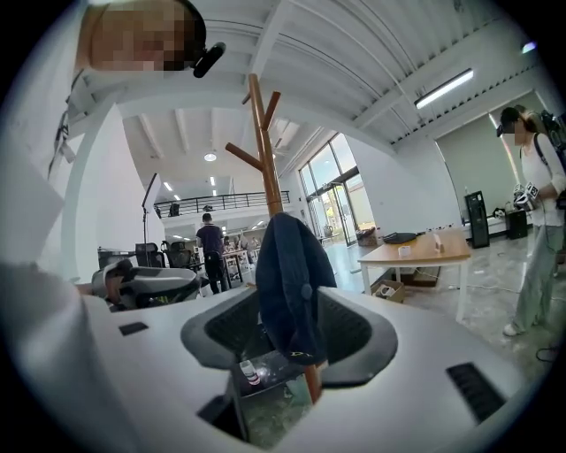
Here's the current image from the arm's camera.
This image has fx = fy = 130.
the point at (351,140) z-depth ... 382.0 cm
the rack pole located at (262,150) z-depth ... 29.4 cm
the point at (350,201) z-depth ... 474.0 cm
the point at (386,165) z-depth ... 305.7 cm
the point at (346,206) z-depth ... 483.3 cm
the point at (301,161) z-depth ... 656.1 cm
